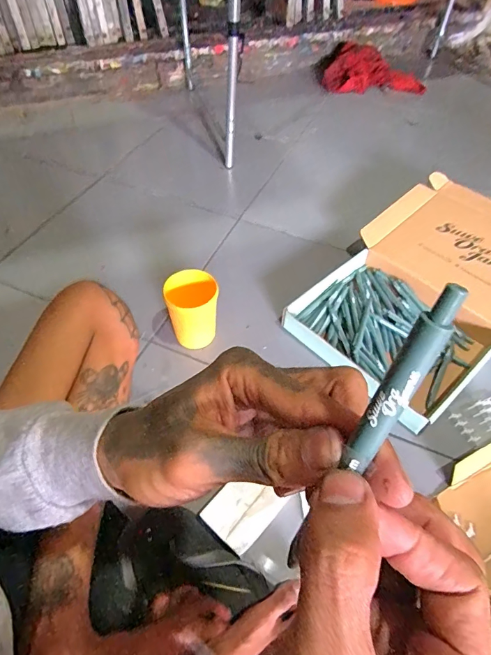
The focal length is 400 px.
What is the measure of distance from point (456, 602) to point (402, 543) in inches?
0.97

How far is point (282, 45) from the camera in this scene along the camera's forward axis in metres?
1.342

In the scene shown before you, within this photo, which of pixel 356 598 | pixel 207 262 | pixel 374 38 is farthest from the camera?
pixel 374 38

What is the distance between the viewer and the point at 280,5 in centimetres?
132.4

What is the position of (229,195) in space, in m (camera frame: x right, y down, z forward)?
(-0.041, -0.328, 0.982)

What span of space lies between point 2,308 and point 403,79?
4.540 ft

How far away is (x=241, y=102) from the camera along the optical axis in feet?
4.081

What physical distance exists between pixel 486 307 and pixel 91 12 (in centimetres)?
132.7

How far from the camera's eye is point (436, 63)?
5.082 feet

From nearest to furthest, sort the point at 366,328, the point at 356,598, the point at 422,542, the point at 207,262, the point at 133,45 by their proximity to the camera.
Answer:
the point at 356,598, the point at 422,542, the point at 366,328, the point at 207,262, the point at 133,45

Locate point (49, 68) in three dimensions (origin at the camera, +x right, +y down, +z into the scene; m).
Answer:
(-0.570, -0.753, 1.150)

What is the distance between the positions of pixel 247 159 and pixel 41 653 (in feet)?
3.459

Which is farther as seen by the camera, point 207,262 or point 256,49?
point 256,49

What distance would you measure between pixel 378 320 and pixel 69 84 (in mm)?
1150

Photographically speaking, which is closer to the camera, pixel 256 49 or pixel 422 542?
pixel 422 542

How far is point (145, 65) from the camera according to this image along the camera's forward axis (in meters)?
1.224

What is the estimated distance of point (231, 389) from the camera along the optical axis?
18.1cm

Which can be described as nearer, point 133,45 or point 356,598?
point 356,598

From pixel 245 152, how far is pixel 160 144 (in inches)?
9.21

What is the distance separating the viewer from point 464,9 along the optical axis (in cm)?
143.2

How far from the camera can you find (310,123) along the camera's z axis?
1.197 meters

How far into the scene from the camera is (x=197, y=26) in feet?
4.440

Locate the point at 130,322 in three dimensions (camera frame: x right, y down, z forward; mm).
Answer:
(-160, -6, 549)
